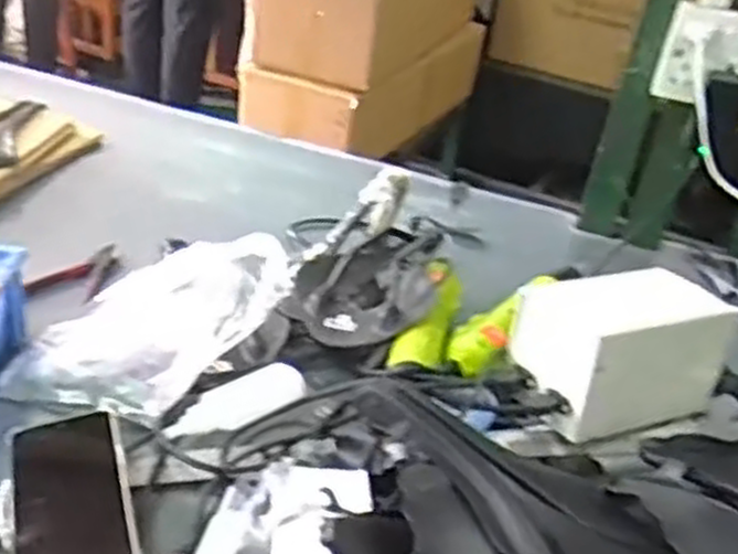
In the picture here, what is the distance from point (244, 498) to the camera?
584 mm

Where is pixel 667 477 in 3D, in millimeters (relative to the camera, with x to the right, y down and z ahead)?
(196, 132, 598)

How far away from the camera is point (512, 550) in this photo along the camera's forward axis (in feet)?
1.728

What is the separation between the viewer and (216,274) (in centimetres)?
65.5

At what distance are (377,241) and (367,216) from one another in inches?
2.06

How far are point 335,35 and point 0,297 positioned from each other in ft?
4.490

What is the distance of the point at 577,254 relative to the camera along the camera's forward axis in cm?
100.4

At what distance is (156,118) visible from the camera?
1.154m

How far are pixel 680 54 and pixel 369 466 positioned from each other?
1.697 ft

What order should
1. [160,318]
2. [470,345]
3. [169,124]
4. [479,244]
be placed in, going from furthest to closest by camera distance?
[169,124]
[479,244]
[470,345]
[160,318]

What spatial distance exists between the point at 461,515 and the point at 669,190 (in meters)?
0.545

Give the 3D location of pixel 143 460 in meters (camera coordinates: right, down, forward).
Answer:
(-0.159, 0.130, 0.610)

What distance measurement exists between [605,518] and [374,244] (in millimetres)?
360

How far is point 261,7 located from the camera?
1.967 metres

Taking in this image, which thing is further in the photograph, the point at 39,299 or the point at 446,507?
the point at 39,299

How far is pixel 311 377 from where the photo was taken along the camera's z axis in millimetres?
777

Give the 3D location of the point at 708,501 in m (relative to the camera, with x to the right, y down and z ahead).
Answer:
(0.214, 0.143, 0.578)

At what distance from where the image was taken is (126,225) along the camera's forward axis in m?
1.207

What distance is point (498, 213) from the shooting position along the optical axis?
110.0 cm

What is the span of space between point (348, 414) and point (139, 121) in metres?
0.652

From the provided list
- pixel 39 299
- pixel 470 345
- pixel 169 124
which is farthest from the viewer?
pixel 169 124

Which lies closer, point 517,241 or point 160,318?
point 160,318
